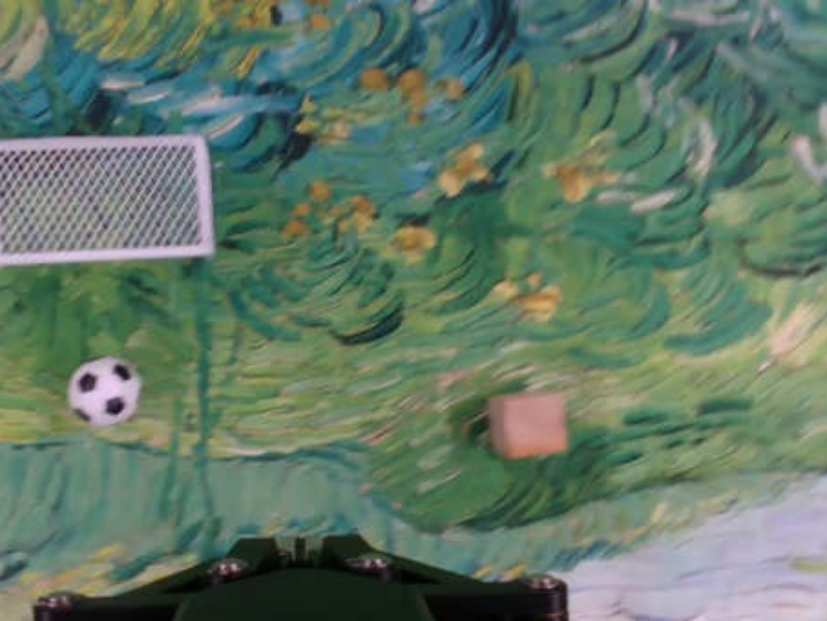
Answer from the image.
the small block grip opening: 3.9 cm
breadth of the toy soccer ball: 3.5 cm
